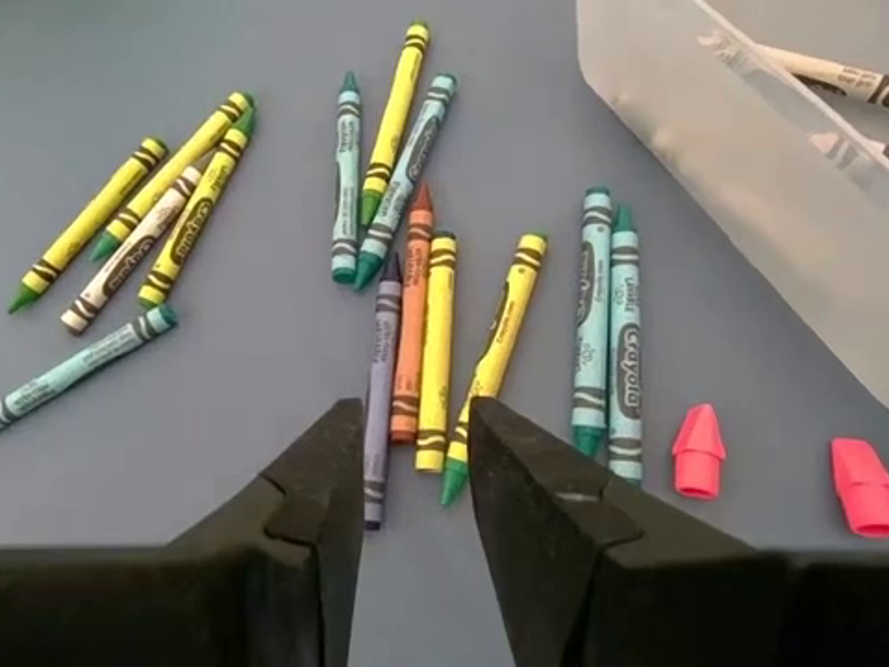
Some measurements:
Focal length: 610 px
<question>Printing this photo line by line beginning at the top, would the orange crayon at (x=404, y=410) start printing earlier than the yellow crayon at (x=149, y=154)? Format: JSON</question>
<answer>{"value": "no"}</answer>
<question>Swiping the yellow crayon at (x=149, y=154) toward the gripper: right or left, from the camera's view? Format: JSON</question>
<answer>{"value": "right"}</answer>
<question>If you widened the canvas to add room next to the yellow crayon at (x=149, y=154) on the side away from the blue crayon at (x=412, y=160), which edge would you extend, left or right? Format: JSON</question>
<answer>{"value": "left"}</answer>
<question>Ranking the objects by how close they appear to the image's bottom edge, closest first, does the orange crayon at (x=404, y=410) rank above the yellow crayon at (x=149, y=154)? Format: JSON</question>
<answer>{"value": "yes"}</answer>
